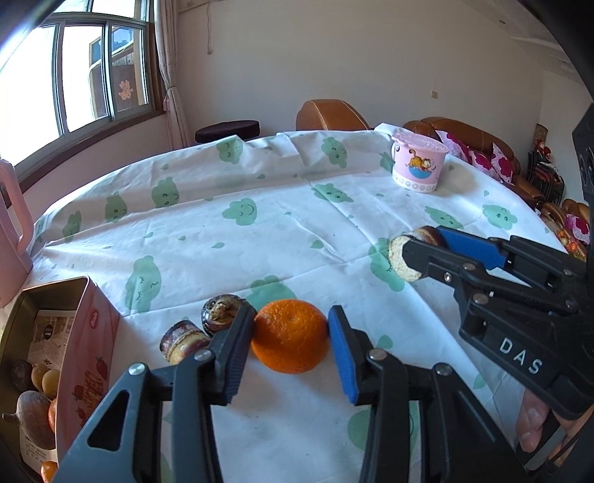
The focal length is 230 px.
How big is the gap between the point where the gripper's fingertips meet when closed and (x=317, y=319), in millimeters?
24

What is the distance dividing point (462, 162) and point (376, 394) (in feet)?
1.511

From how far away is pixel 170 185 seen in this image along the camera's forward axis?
11.45 inches

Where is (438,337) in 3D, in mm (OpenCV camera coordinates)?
(111, 63, 136)

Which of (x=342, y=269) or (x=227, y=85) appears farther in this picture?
(x=227, y=85)

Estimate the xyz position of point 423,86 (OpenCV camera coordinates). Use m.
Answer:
(1.488, -1.883, 1.684)

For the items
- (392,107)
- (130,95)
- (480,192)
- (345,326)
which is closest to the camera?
(345,326)

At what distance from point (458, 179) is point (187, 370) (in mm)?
458

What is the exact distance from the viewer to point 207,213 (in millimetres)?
275

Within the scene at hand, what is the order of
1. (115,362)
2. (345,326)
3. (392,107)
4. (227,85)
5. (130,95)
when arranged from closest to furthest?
(345,326) → (115,362) → (130,95) → (227,85) → (392,107)

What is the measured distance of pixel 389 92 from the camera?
1.804 meters

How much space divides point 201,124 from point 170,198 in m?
2.264

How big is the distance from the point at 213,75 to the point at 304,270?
2465 mm

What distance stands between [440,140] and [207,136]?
2.216m

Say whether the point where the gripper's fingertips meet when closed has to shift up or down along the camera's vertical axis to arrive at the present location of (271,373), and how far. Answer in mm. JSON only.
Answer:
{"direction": "down", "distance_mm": 40}

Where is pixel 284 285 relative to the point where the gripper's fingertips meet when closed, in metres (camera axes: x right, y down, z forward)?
(-0.004, -0.009, 0.053)

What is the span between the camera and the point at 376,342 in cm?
14.2

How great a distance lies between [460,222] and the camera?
0.843 feet

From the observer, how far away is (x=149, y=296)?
0.564 ft

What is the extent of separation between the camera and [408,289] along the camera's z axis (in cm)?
17.3

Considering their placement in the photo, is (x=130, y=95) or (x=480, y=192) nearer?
(x=480, y=192)

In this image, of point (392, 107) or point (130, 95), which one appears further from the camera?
point (392, 107)

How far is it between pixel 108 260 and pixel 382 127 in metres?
0.569

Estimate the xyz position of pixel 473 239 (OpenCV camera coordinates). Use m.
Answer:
(0.116, -0.009, 0.110)

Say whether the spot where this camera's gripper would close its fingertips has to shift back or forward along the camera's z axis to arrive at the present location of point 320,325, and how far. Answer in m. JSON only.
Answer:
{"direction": "back", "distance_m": 0.021}

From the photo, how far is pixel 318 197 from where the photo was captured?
293 millimetres

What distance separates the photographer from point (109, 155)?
3.444 feet
